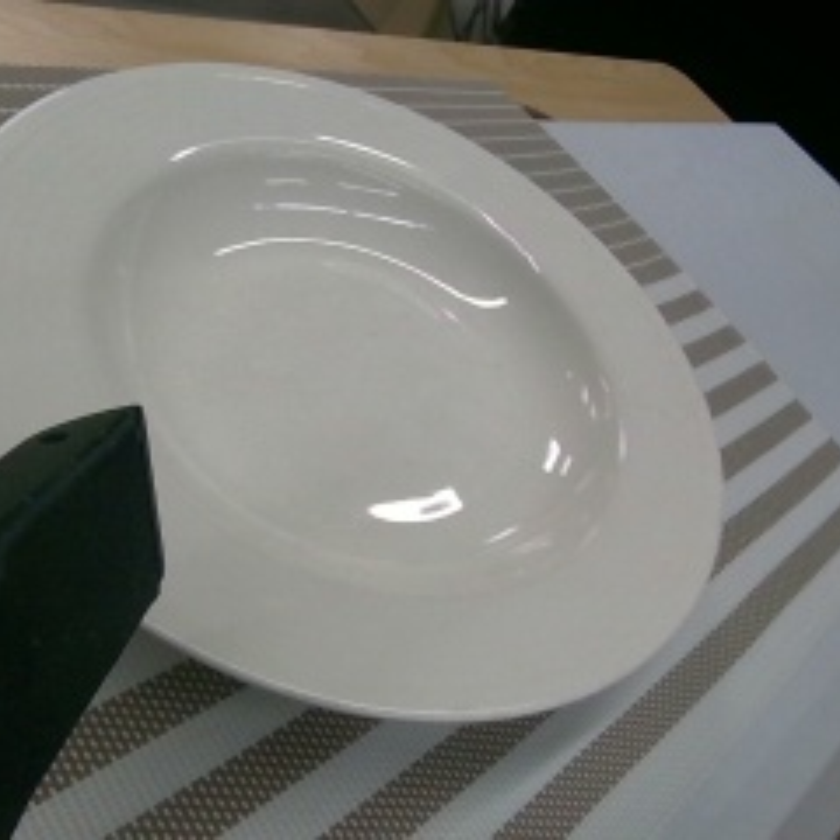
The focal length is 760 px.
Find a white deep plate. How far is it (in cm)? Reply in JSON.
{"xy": [232, 253], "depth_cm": 22.7}
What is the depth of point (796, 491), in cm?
30.4
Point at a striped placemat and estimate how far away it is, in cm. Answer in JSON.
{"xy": [204, 757], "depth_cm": 15.4}
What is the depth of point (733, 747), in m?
0.215
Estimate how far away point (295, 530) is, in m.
0.180
